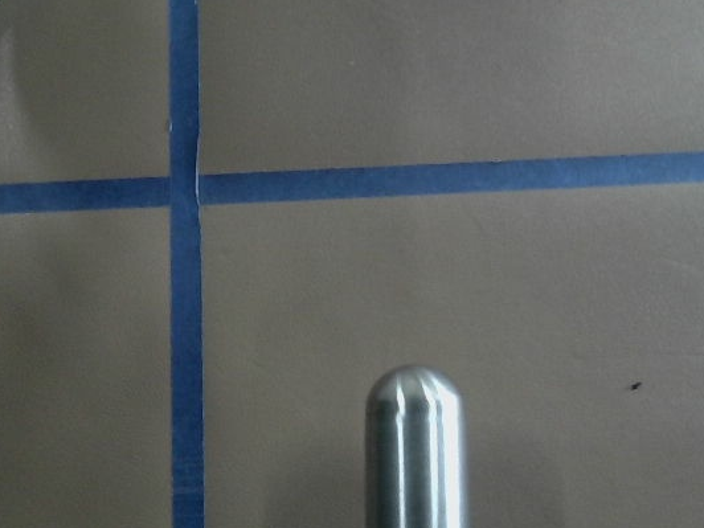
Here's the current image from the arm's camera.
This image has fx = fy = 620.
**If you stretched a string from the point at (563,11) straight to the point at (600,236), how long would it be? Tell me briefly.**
~7.4 cm

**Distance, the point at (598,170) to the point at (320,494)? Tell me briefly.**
13.1 cm

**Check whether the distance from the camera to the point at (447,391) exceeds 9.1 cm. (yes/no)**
Yes

